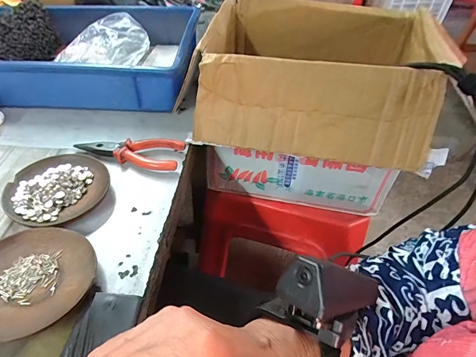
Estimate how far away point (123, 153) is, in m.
0.418
